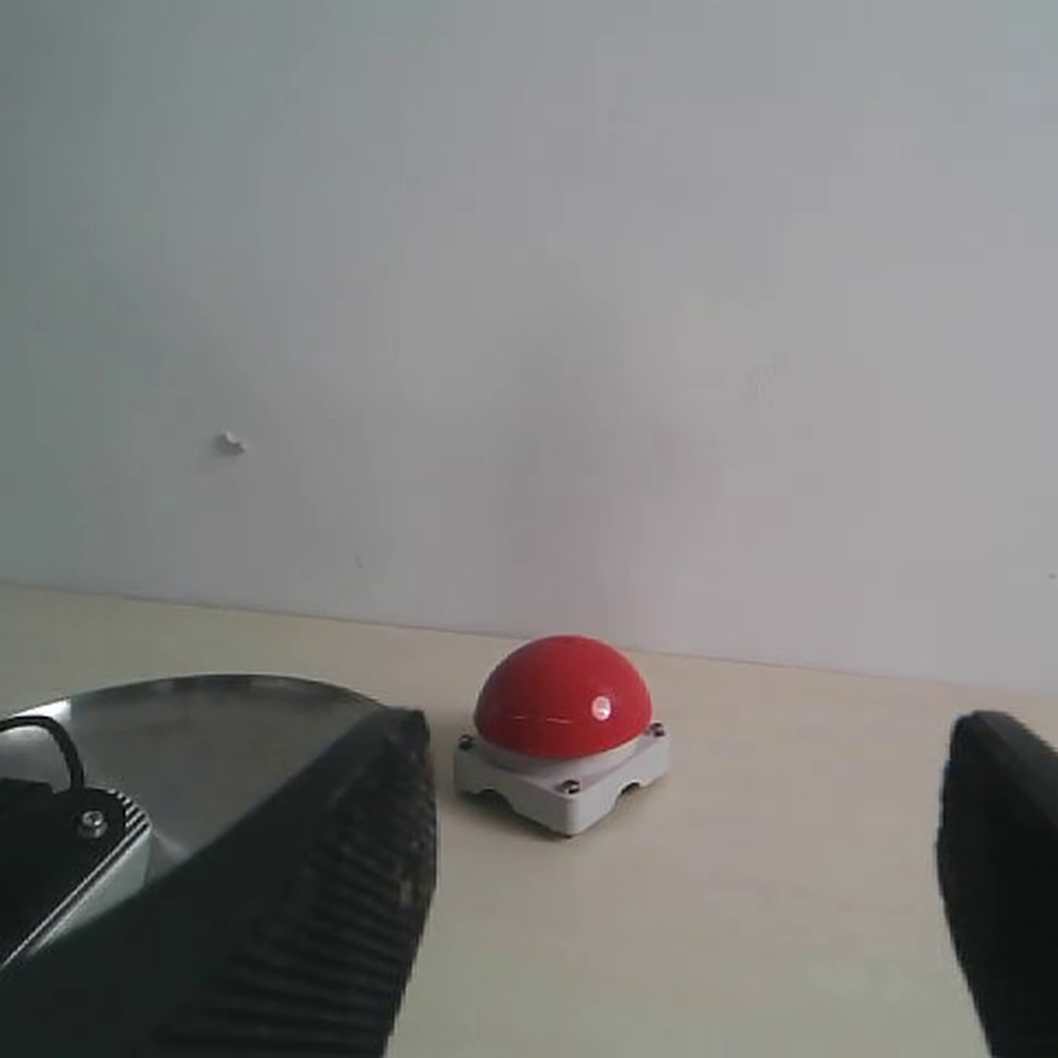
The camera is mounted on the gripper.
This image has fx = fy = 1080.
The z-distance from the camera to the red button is 526 millimetres.
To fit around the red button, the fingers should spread 85 millimetres.
